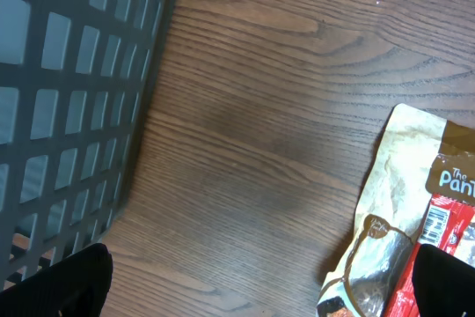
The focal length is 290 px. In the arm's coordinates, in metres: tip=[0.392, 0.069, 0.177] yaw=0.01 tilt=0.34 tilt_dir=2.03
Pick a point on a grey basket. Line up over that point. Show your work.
Grey basket: pixel (64, 52)
Where the gripper would land: (286, 167)
Error right in the image: about -0.101 m
Error up in the image: about 0.078 m
Image right, in the arm's axes = (cos(yaw), sin(yaw)) = (cos(0.01), sin(0.01)) = (1.000, 0.010)
Image up, in the arm's axes = (-sin(yaw), cos(yaw)) = (-0.010, 1.000)
Move = error right * image right + error up * image up = -0.101 * (1.000, 0.010) + 0.078 * (-0.010, 1.000) = (-0.102, 0.077) m
Target = tip + move = (0.392, 0.069) + (-0.102, 0.077) = (0.290, 0.146) m
Distance to move = sqrt((-0.102)^2 + 0.077^2) = 0.128 m
Lined up before the move (within 0.02 m)? 0.128 >= 0.02, so no
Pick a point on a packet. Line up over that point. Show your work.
Packet: pixel (442, 159)
Where the gripper would land: (286, 167)
Error right in the image: about 0.127 m
Error up in the image: about 0.014 m
Image right, in the arm's axes = (cos(yaw), sin(yaw)) = (cos(0.01), sin(0.01)) = (1.000, 0.010)
Image up, in the arm's axes = (-sin(yaw), cos(yaw)) = (-0.010, 1.000)
Move = error right * image right + error up * image up = 0.127 * (1.000, 0.010) + 0.014 * (-0.010, 1.000) = (0.127, 0.015) m
Target = tip + move = (0.392, 0.069) + (0.127, 0.015) = (0.519, 0.084) m
Distance to move = sqrt(0.127^2 + 0.015^2) = 0.128 m
Lined up before the move (within 0.02 m)? 0.128 >= 0.02, so no
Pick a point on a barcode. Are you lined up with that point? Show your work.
Barcode: pixel (437, 215)
Where the gripper would land: (286, 167)
Error right in the image: about 0.123 m
Error up in the image: about -0.029 m
Image right, in the arm's axes = (cos(yaw), sin(yaw)) = (cos(0.01), sin(0.01)) = (1.000, 0.010)
Image up, in the arm's axes = (-sin(yaw), cos(yaw)) = (-0.010, 1.000)
Move = error right * image right + error up * image up = 0.123 * (1.000, 0.010) + (-0.029) * (-0.010, 1.000) = (0.123, -0.028) m
Target = tip + move = (0.392, 0.069) + (0.123, -0.028) = (0.515, 0.041) m
Distance to move = sqrt(0.123^2 + (-0.028)^2) = 0.126 m
Lined up (within 0.02 m)? 0.126 >= 0.02, so no
